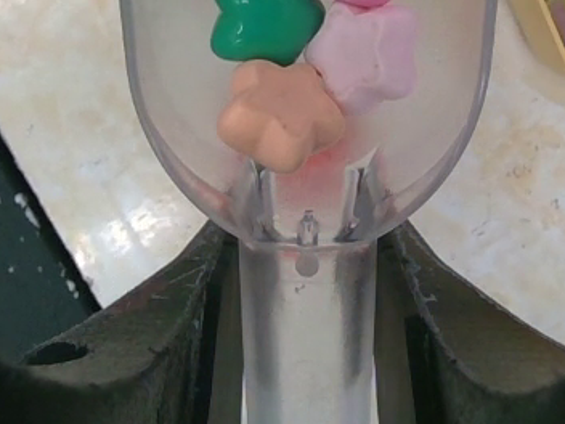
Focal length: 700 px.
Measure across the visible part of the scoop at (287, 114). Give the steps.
Actual size: about 5.7 cm
Edges: (138, 114), (477, 114)
Size in pixels = 477 - 138 = 339 px
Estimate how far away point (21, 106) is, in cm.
30.0
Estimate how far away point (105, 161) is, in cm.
31.0
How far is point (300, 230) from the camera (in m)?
0.117
